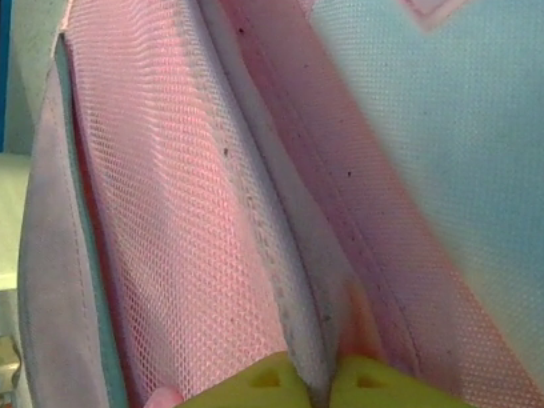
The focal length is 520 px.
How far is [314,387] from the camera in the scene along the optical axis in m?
0.08

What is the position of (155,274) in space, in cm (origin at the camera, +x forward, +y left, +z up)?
(14.2, 3.1, -1.9)

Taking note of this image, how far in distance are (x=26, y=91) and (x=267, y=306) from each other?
507mm

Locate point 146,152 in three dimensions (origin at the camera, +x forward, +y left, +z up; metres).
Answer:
(0.149, 0.035, 0.014)

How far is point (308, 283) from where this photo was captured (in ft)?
0.28

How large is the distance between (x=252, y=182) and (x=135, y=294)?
0.07 metres

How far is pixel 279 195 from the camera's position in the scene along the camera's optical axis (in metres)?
0.09

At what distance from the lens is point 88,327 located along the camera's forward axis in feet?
0.56

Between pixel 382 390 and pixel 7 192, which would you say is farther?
pixel 7 192

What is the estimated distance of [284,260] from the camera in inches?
3.43

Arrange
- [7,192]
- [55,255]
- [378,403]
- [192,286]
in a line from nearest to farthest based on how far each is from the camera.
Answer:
[378,403] < [192,286] < [55,255] < [7,192]

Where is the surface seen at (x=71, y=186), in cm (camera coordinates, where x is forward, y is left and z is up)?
(18.5, 6.9, 0.6)

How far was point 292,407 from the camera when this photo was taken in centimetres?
7.2

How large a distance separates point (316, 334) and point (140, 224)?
3.24 inches

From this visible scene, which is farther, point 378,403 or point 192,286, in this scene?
point 192,286

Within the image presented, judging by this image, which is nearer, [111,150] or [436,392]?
[436,392]

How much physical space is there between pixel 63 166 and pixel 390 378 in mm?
149

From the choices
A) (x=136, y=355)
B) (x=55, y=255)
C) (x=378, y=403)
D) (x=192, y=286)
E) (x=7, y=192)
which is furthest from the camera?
(x=7, y=192)

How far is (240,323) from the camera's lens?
105 millimetres

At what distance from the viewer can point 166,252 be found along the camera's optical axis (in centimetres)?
13.7

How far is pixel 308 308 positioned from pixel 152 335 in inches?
2.79

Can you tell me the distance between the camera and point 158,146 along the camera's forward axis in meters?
0.14

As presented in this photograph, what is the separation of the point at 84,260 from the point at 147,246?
3.7 cm
